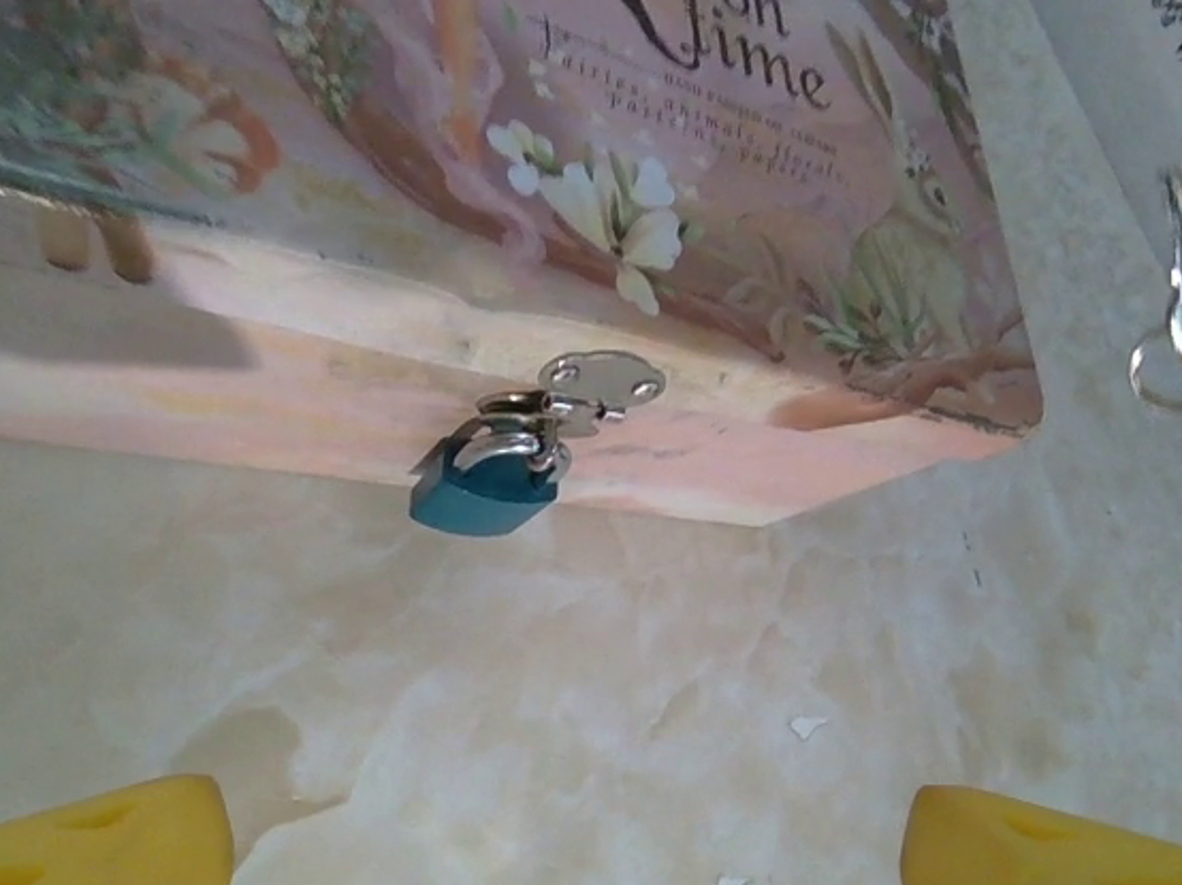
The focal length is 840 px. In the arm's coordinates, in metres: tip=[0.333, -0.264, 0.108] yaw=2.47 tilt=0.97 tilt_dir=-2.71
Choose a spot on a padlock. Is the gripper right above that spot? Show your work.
Padlock: pixel (496, 495)
Going straight down, the gripper lands at: (311, 831)
Offset right in the picture ~ 0.017 m
Offset up in the picture ~ 0.062 m
Picture right, in the arm's axes = (cos(yaw), sin(yaw)) = (cos(2.47), sin(2.47)) = (-0.783, 0.622)
Picture up, in the arm's axes = (-sin(yaw), cos(yaw)) = (-0.622, -0.783)
Move = offset right * picture right + offset up * picture up = 0.017 * (-0.783, 0.622) + 0.062 * (-0.622, -0.783) = (-0.052, -0.038) m
New position = tip + move = (0.333, -0.264) + (-0.052, -0.038) = (0.281, -0.302) m
Length of the move = sqrt((-0.052)**2 + (-0.038)**2) = 0.064 m
Lined up (within 0.02 m)? 0.064 >= 0.02, so no
